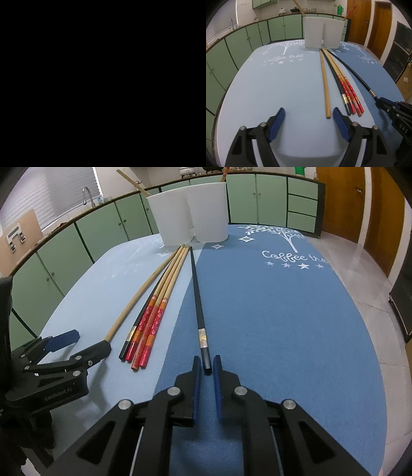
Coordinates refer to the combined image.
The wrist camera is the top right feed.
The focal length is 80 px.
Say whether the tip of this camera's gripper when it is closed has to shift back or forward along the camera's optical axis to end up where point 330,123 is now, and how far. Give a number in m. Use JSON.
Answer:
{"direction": "back", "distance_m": 0.023}

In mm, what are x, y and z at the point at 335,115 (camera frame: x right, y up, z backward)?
(39, -41, -105)

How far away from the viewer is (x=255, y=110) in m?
0.116

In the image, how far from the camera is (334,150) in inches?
3.14

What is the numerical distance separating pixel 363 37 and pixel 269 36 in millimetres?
3046

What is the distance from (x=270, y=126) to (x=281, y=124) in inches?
1.09

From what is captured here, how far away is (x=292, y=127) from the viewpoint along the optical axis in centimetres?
10.3

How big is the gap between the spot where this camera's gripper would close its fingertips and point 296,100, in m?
0.025

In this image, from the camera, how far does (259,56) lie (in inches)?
9.71

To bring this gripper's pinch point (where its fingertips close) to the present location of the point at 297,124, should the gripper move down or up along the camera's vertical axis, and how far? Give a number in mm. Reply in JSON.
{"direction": "down", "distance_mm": 20}

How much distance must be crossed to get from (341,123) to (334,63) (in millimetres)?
161

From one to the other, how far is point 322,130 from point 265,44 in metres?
2.250

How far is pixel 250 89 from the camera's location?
147 millimetres

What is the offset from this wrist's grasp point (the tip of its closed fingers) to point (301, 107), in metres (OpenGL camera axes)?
(-0.012, 0.001, 0.006)

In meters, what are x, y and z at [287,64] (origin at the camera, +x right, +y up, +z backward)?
(-0.057, 0.062, -0.201)

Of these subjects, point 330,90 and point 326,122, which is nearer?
point 326,122

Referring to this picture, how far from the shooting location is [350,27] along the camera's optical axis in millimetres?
1691

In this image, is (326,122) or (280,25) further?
(280,25)

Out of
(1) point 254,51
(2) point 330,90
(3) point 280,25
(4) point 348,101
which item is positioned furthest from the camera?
(3) point 280,25

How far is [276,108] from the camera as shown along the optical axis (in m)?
0.122

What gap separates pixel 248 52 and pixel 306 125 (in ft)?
5.494

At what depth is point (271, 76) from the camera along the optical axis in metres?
0.170

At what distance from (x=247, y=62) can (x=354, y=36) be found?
2911mm

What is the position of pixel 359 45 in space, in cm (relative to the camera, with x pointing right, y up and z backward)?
(166.7, 136.2, -192.0)

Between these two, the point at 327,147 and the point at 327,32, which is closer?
the point at 327,147

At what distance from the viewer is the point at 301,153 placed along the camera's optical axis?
7.8 centimetres

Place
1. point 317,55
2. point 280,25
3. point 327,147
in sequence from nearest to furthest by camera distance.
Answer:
point 327,147 < point 317,55 < point 280,25
